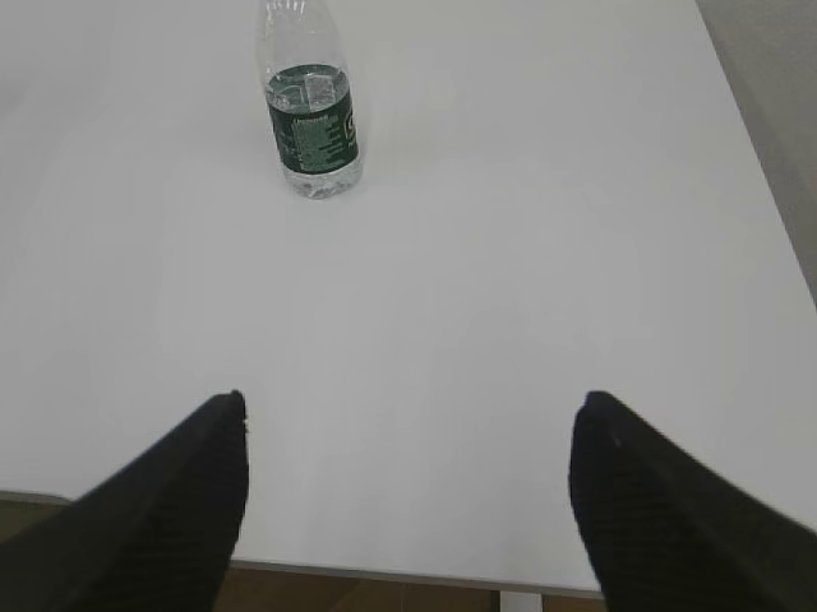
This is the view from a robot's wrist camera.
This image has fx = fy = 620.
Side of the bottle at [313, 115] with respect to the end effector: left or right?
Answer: left
